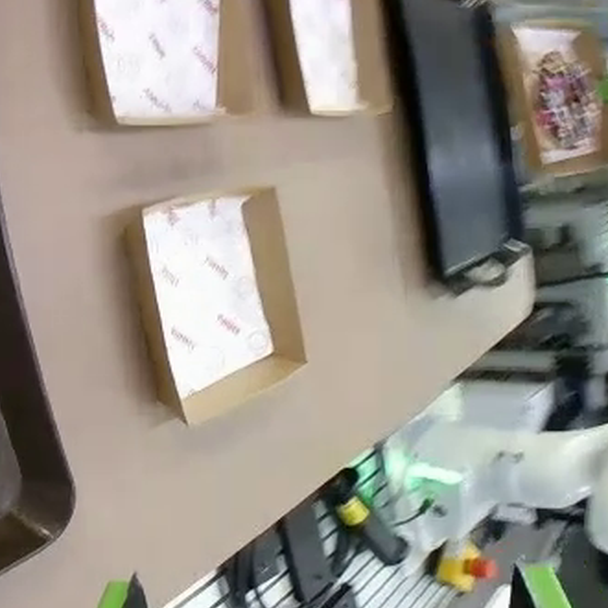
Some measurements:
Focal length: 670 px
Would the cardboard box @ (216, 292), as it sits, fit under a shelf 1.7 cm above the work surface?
nope
